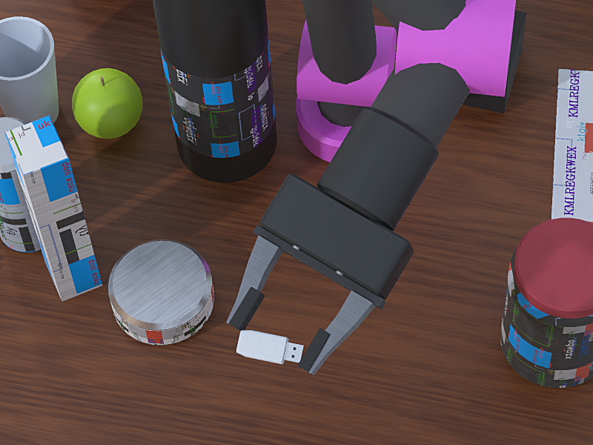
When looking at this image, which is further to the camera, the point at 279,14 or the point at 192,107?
the point at 279,14

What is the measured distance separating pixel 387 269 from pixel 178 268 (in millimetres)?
335

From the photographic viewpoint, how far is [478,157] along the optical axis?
1571mm

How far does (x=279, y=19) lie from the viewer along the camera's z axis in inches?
65.18

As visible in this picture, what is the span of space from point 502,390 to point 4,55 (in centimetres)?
51.8

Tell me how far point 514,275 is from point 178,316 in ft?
0.91

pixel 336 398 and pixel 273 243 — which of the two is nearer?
pixel 273 243

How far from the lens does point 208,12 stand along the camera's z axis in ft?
4.48

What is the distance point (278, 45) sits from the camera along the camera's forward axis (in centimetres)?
164.1

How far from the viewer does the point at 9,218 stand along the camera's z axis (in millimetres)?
1487

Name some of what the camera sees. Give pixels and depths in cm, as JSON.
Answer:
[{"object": "cup", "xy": [24, 58], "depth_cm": 158.6}, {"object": "box", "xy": [54, 207], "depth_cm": 139.4}]

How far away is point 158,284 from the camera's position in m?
1.48

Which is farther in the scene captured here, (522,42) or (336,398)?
(522,42)

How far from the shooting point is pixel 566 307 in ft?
4.41

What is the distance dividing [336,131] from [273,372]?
22.0 cm

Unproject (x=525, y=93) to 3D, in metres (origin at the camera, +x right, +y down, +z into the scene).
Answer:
(0.202, -0.114, 1.604)

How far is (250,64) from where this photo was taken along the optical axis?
1.44m

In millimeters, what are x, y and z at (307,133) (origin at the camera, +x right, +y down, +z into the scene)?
(10, -77, 1554)
